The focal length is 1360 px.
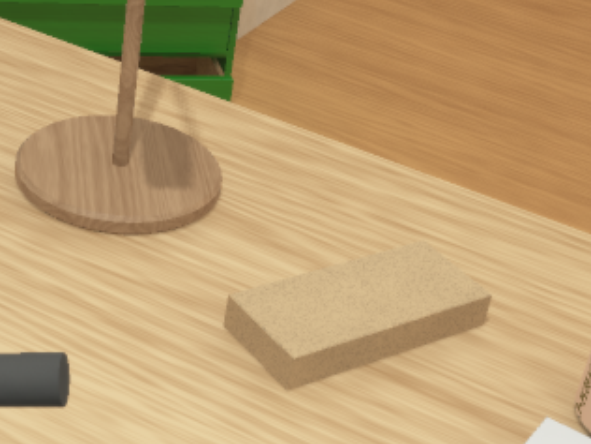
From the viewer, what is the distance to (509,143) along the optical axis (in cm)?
238.5

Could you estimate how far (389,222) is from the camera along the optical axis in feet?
2.989

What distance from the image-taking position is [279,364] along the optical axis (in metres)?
0.742

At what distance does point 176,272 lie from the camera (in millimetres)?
822

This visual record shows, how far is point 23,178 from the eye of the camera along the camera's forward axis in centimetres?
86.2

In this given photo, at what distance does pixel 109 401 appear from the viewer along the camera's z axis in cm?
71.1
